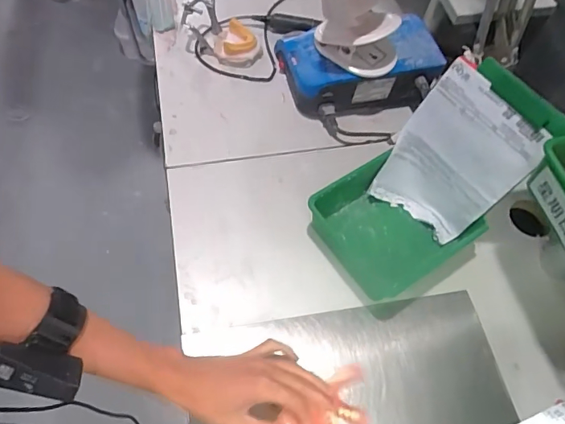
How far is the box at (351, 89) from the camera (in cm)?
71.0
